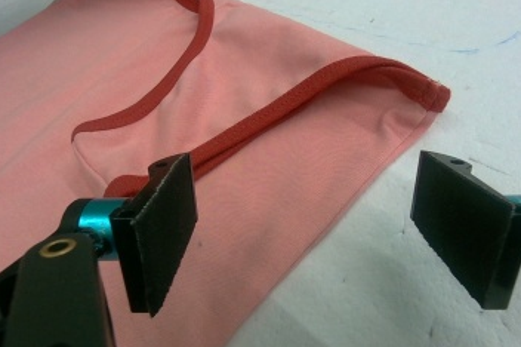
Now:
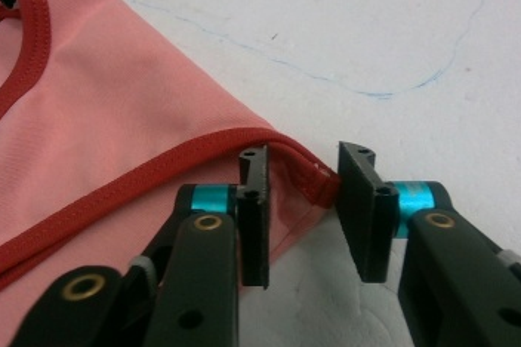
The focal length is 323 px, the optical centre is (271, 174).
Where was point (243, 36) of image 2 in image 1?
[347, 22]
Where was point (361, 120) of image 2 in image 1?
[455, 68]
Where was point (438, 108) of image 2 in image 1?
out of view
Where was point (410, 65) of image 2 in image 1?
[491, 30]
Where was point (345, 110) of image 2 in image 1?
[441, 62]
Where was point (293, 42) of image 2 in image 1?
[388, 22]
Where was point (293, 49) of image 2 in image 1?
[390, 27]
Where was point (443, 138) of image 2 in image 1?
out of view
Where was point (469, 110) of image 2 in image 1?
out of view
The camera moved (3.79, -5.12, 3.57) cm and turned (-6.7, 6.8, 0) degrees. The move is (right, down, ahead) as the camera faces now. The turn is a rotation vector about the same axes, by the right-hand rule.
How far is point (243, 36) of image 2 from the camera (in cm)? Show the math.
In image 1: (347, 22)
Lens distortion: small
Without the rotation = (347, 22) rotated by (6.7, -6.8, 0) degrees = (311, -23)
Disparity in x = 311 − 243 = 68 px
Pixels from centre = 311 − 271 = 40 px
Depth = (focal length × move right − pixels from centre × move ahead) ÷ disparity = (323 × 3.79 − 40 × 3.57) ÷ 68 = (1224.17 − 142.8) ÷ 68 = 1081.37 ÷ 68 = 15.9 cm
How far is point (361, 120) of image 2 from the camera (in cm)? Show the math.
In image 1: (455, 68)
Lens distortion: small
Without the rotation = (455, 68) rotated by (6.7, -6.8, 0) degrees = (414, 32)
Disparity in y = 32 − 120 = -88 px
Pixels from centre = 32 − 174 = -142 px
Depth = (focal length × move down − pixels from centre × move ahead) ÷ disparity = (323 × (-5.12) − (-142) × 3.57) ÷ (-88) = (-1653.76 − (-506.94)) ÷ (-88) = -1146.82 ÷ (-88) = 13.0 cm
